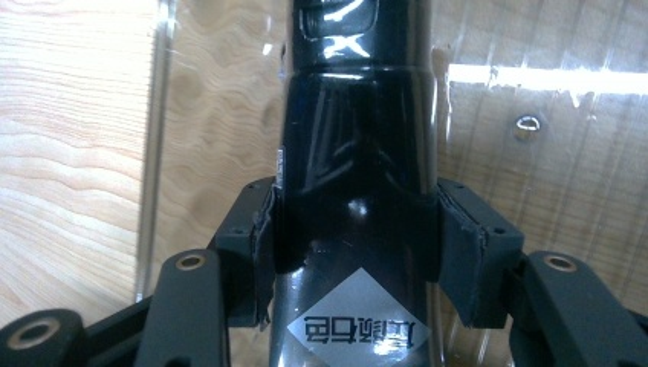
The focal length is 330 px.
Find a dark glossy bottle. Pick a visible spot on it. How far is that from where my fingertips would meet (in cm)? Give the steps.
Where the fingertips would meet: pixel (349, 202), depth ≈ 11.2 cm
Dark glossy bottle: pixel (356, 251), depth ≈ 7.9 cm
Ahead = object depth − fingertip depth = 7.9 − 11.2 = -3.3 cm
Right of the fingertips ≈ -0.1 cm
Down from the fingertips ≈ 1.0 cm
Straight-line distance = √(ahead² + right² + down²) = √((-3.3)² + (-0.1)² + 1.0²) = 3.4 cm
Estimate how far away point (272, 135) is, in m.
0.146
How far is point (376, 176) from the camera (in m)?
0.078
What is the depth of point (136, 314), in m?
0.064
